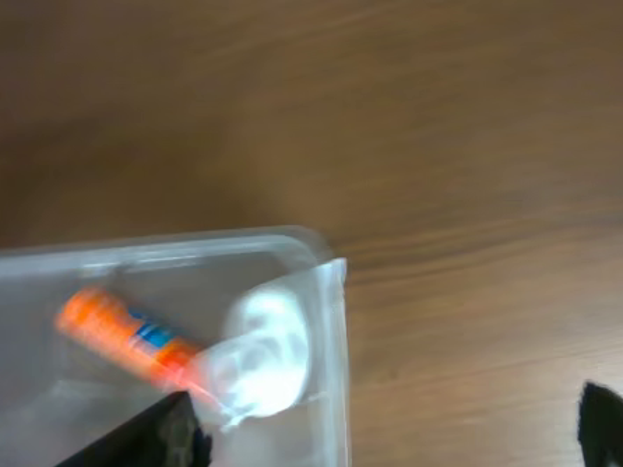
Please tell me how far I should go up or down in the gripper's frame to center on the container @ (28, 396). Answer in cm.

Down 16.5 centimeters

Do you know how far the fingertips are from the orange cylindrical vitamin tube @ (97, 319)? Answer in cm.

~28.0 centimeters

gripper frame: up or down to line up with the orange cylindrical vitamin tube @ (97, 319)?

Down

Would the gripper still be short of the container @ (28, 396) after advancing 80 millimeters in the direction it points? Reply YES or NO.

YES

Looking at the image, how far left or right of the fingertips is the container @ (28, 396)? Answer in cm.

Left 25.4 centimeters

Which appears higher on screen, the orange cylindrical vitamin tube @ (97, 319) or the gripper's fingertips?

The orange cylindrical vitamin tube @ (97, 319)

